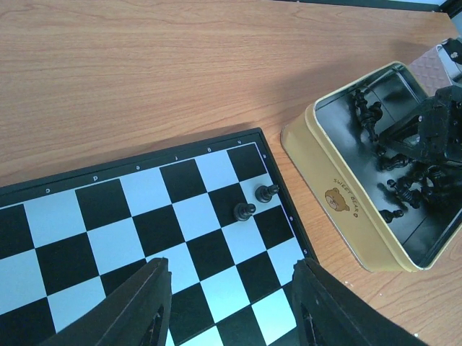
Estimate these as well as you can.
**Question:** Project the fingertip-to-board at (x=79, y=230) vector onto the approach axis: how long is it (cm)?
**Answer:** 9 cm

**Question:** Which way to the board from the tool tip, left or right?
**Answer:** Left

